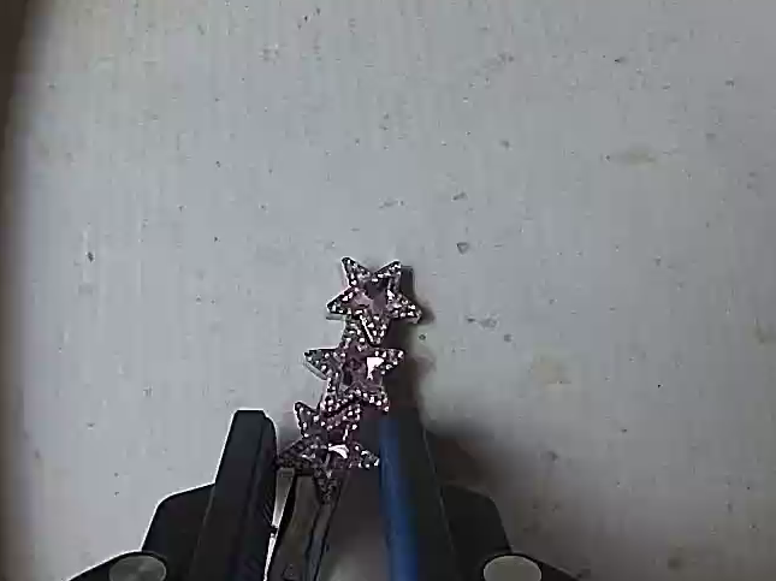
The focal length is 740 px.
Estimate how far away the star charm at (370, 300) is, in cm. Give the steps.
Actual span ≈ 1.6 cm
Endpoints: (334, 297), (418, 305)
Apparent span = √((418 - 334)² + (305 - 297)²) = 84 px
Distance from the camera = focal length · actual span / apparent span = 740 · 1.6 / 84 = 14.1 cm
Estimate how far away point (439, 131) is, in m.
0.150
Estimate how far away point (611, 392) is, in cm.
12.9
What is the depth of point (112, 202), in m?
0.153
